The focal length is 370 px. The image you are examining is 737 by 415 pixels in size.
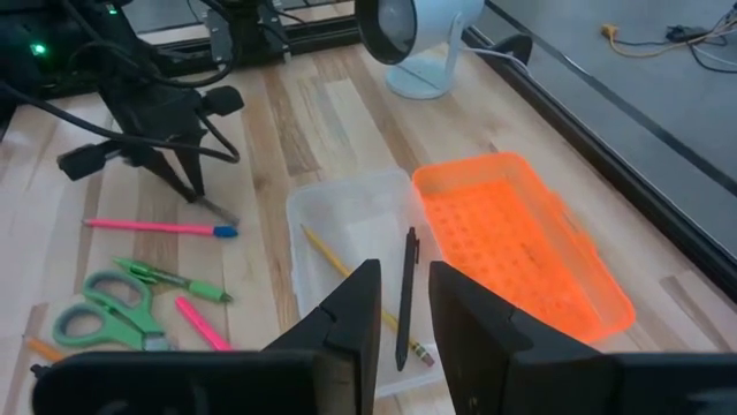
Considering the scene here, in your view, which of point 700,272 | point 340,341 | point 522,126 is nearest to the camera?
point 340,341

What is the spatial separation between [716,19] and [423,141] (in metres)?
3.315

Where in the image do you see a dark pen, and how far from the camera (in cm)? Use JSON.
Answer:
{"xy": [405, 299], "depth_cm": 33.2}

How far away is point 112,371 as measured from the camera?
0.036m

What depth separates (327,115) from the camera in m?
0.532

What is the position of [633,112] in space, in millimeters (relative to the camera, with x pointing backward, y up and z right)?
(-2010, 536, 1429)

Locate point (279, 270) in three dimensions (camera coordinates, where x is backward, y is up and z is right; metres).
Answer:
(-0.374, -0.058, -0.090)

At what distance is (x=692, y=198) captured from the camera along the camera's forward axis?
163.7cm

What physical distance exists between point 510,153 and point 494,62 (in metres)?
0.245

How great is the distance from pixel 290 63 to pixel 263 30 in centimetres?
6.6

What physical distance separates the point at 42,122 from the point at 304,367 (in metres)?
0.698

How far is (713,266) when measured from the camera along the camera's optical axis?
0.356 m

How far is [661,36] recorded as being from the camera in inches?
98.66

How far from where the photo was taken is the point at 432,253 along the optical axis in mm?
352

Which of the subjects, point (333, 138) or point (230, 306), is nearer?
point (230, 306)

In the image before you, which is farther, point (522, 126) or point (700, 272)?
point (522, 126)

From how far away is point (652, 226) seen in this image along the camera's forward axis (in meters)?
0.399

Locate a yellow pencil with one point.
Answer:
(347, 273)

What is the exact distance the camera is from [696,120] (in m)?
1.964
